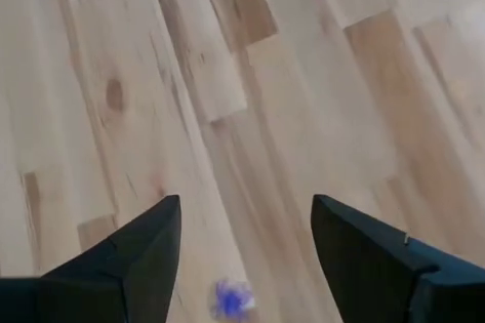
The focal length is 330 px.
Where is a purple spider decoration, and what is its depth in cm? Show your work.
Position in the image: (235, 298)
Endpoints: (215, 298), (250, 306)
Span in the image = sqrt((250 - 215)^2 + (306 - 298)^2) = 36 px
True span: about 2.6 cm
Distance from the camera = focal length * true span / span in the image = 330 * 2.6 / 36 = 23.8 cm
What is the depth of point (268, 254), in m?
0.244
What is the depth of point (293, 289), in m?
0.236
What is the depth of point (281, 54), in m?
0.265
